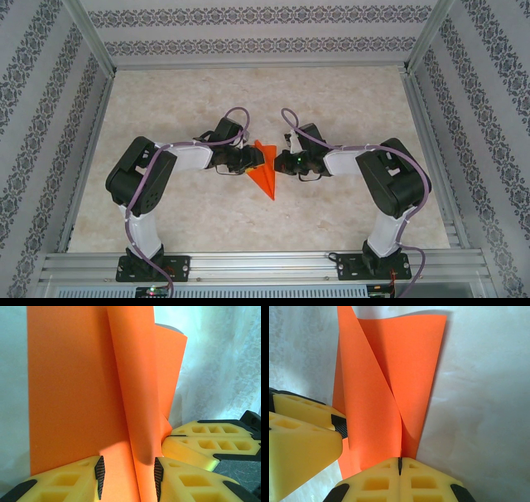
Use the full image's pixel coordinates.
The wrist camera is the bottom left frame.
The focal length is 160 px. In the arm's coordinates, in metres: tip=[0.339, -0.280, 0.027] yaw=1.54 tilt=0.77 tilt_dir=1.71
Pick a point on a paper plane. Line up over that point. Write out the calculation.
Paper plane: at (73, 387)
Spot straight below the gripper: (118, 456)
Gap right in the image ≈ -0.023 m
Gap up in the image ≈ 0.047 m
Image right, in the arm's axes = (cos(yaw), sin(yaw)) = (cos(1.54), sin(1.54)) = (0.031, 1.000)
Image up, in the arm's axes = (-sin(yaw), cos(yaw)) = (-1.000, 0.031)
Move = gap right × image right + gap up × image up = -0.023 × (0.031, 1.000) + 0.047 × (-1.000, 0.031) = (-0.048, -0.022) m
Goal = tip + move = (0.339, -0.280) + (-0.048, -0.022) = (0.291, -0.302) m
Distance to move = √((-0.048)² + (-0.022)²) = 0.053 m
Lined up to begin with (within 0.02 m)? 0.053 ≥ 0.02, so no
